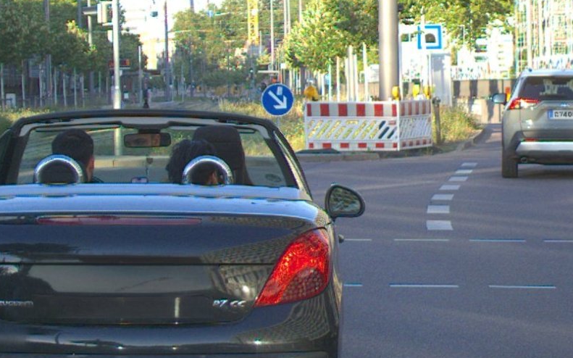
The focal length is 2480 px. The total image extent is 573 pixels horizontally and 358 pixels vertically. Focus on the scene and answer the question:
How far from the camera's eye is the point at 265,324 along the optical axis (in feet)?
30.0

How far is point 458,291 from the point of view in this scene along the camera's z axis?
17.3m

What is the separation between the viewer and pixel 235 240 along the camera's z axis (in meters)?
9.15

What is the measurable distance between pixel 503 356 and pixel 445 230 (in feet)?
36.1

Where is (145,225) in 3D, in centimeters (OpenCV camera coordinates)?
(-52, 17, 915)

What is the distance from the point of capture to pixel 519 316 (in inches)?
618

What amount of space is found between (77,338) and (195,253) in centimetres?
54

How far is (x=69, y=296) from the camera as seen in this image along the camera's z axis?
9.13 metres

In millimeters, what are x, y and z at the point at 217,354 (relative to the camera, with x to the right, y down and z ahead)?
(-250, 628, 9009)

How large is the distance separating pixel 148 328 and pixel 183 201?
0.74 metres

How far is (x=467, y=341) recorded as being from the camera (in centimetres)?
1419

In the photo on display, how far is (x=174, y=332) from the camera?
9220mm

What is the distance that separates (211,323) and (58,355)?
565 mm

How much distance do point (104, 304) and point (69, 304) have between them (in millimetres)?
134

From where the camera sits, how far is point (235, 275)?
9125mm

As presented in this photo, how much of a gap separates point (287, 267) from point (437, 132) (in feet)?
132

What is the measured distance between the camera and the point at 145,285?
9086 millimetres

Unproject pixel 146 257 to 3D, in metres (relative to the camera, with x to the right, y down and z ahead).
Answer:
(-0.51, 0.29, 9.13)
